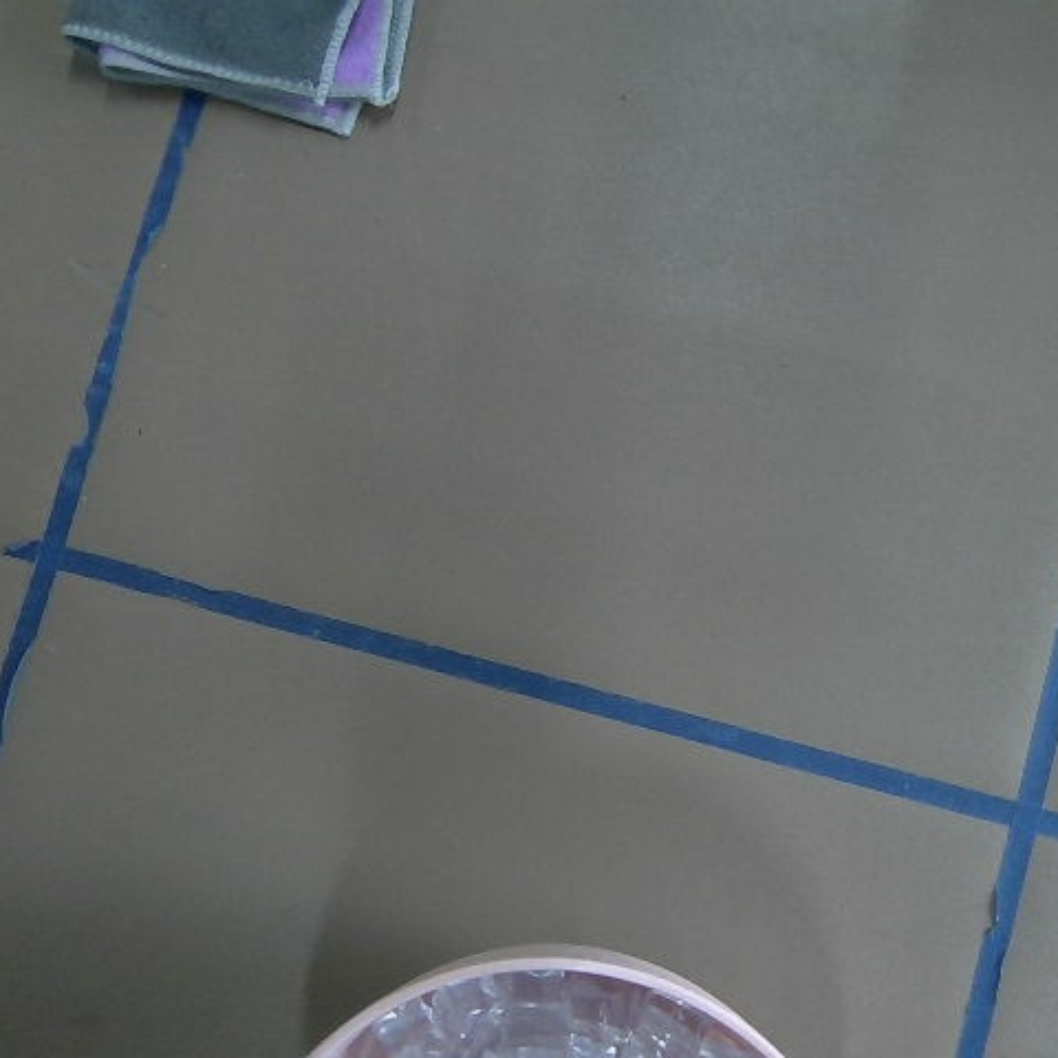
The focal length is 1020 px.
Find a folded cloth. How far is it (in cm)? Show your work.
Pixel: (241, 45)
Edges: (100, 68), (402, 68)
Span in the image = 402 − 100 = 302 px
Physical span ≈ 12.4 cm
Depth = focal length × physical span ÷ span in the image = 1020 × 12.4 ÷ 302 = 41.9 cm
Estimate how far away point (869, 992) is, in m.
0.39
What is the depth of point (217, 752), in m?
0.41
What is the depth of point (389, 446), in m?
0.42
